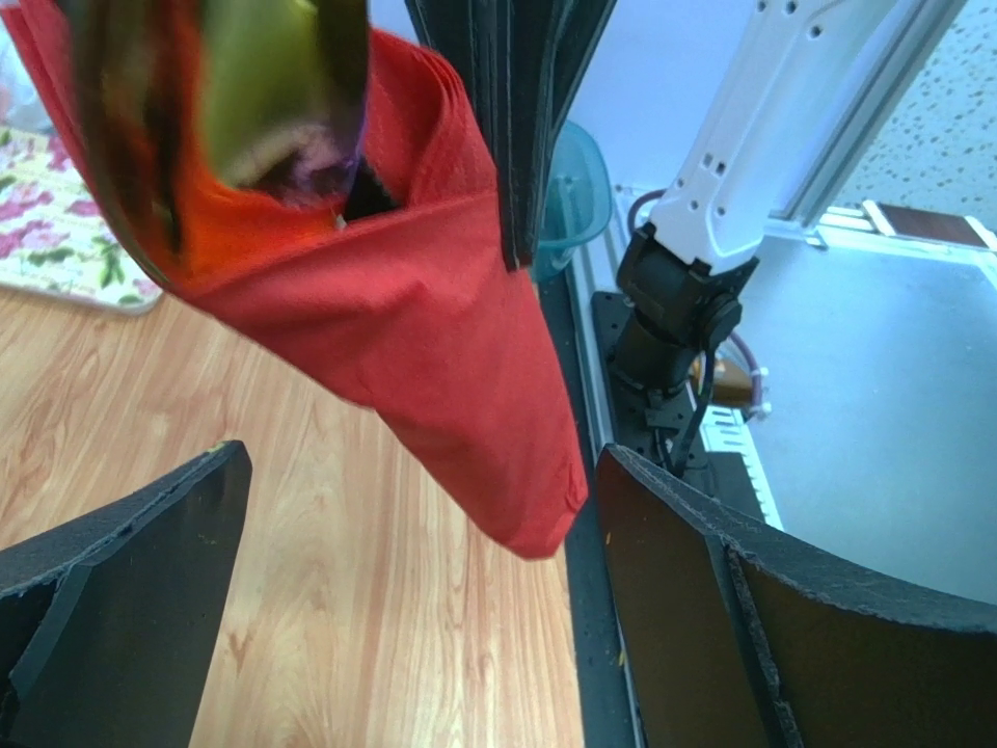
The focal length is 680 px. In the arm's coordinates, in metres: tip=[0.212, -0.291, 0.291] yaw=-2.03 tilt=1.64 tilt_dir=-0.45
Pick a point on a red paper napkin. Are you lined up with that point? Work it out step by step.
Red paper napkin: at (437, 343)
Going straight down, the gripper lands at: (421, 466)
Offset right in the picture: about -0.001 m
Offset up in the picture: about -0.005 m, after correcting for the viewing angle (in raw pixels, the point is above the landing spot)
Picture right, in the arm's axes = (cos(yaw), sin(yaw)) = (cos(-2.03), sin(-2.03)) = (-0.443, -0.896)
Picture up, in the arm's axes = (-sin(yaw), cos(yaw)) = (0.896, -0.443)
Move = offset right * picture right + offset up * picture up = -0.001 * (-0.443, -0.896) + (-0.005) * (0.896, -0.443) = (-0.004, 0.003) m
New position = tip + move = (0.212, -0.291) + (-0.004, 0.003) = (0.208, -0.288) m
Distance to move = sqrt((-0.004)^2 + 0.003^2) = 0.005 m
Lined up (within 0.02 m)? 0.005 < 0.02, so yes
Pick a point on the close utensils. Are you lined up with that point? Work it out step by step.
Close utensils: at (266, 78)
Going straight down, the gripper lands at: (421, 466)
Offset right in the picture: about -0.026 m
Offset up in the picture: about -0.011 m, after correcting for the viewing angle (in raw pixels, the point is above the landing spot)
Picture right, in the arm's axes = (cos(yaw), sin(yaw)) = (cos(-2.03), sin(-2.03)) = (-0.443, -0.896)
Picture up, in the arm's axes = (-sin(yaw), cos(yaw)) = (0.896, -0.443)
Move = offset right * picture right + offset up * picture up = -0.026 * (-0.443, -0.896) + (-0.011) * (0.896, -0.443) = (0.002, 0.028) m
New position = tip + move = (0.212, -0.291) + (0.002, 0.028) = (0.214, -0.263) m
Distance to move = sqrt(0.002^2 + 0.028^2) = 0.028 m
Lined up (within 0.02 m)? 0.028 >= 0.02, so no
